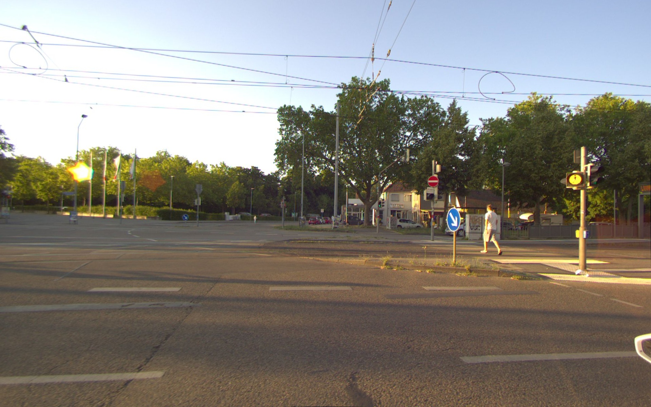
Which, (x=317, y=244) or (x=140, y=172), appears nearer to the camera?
(x=317, y=244)

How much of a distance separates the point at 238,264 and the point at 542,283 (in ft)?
22.2

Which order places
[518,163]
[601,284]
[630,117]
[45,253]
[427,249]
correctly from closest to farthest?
[601,284], [45,253], [427,249], [518,163], [630,117]

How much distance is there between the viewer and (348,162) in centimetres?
3491

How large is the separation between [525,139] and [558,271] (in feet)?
98.2

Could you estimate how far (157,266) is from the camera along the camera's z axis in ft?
24.7

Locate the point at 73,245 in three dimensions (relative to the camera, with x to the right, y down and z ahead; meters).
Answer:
(-8.11, 1.21, 10.64)

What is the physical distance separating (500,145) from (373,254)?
114 ft

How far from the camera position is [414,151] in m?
39.2

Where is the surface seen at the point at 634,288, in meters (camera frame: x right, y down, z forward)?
(6.34, 1.64, 6.91)

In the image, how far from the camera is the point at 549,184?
104ft

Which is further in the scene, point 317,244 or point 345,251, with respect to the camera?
point 317,244

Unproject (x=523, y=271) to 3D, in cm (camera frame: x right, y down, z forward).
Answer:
(495, 159, 844)

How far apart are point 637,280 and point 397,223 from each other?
30084 millimetres

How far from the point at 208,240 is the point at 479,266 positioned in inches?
390

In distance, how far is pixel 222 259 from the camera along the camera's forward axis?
343 inches

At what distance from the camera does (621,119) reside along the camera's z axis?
1603 inches

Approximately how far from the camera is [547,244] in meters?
16.1

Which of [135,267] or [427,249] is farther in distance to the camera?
[427,249]

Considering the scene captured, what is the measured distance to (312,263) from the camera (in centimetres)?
847

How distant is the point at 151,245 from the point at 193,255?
9.93 ft

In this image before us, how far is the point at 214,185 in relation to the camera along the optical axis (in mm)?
79352

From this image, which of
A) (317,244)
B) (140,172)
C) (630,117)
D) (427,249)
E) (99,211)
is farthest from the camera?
(140,172)
